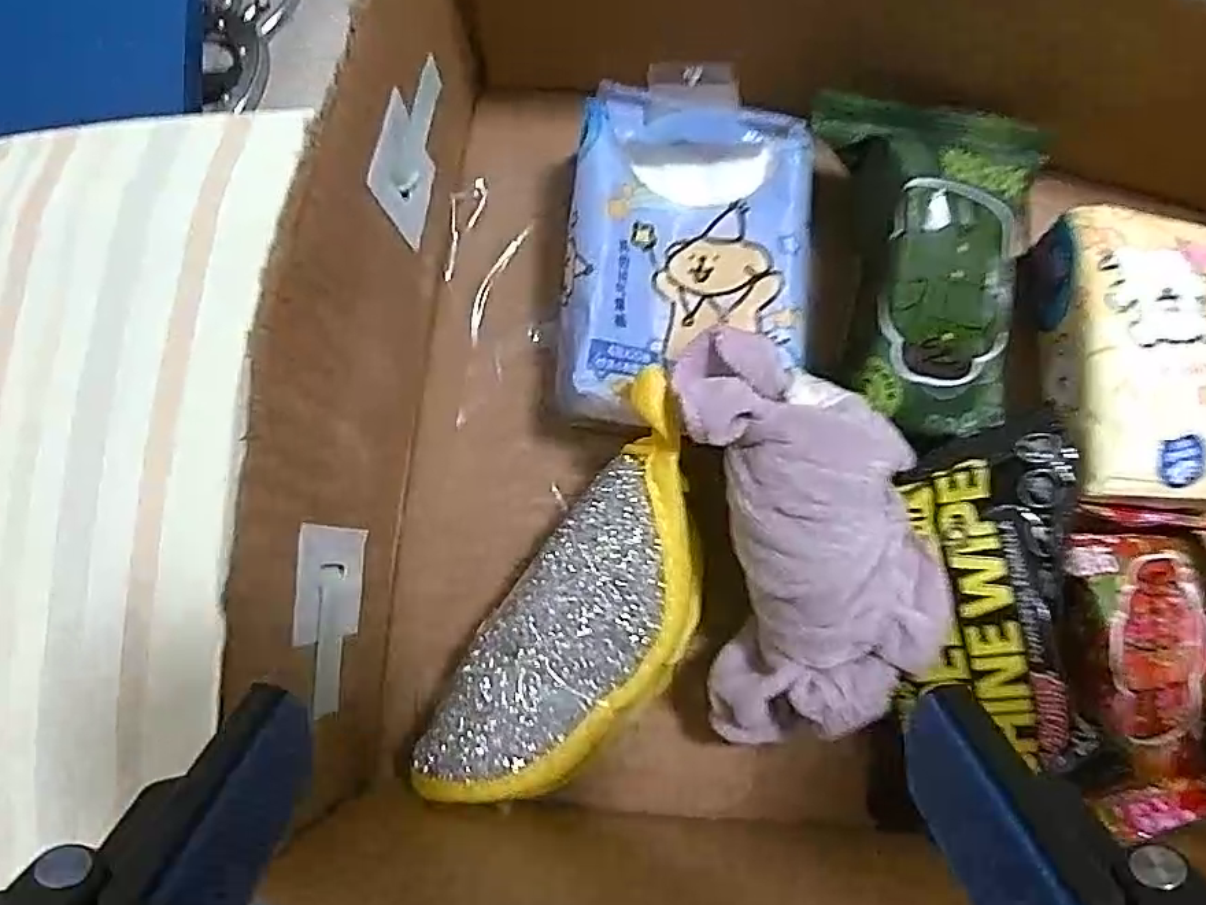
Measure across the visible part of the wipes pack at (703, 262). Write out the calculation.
True span ~ 6.8 cm
Edges: (568, 251), (807, 271)
Span in the image = sqrt((807 - 568)**2 + (271 - 251)**2) = 240 px
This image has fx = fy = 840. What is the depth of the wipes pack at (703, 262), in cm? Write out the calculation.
Depth = focal length * true span / span in the image = 840 * 6.8 / 240 = 23.8 cm
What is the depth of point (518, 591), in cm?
22.5
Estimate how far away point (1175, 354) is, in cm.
21.3
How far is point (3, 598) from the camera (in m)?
0.266
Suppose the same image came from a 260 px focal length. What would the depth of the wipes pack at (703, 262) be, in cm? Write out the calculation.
Depth = focal length * true span / span in the image = 260 * 6.8 / 240 = 7.4 cm
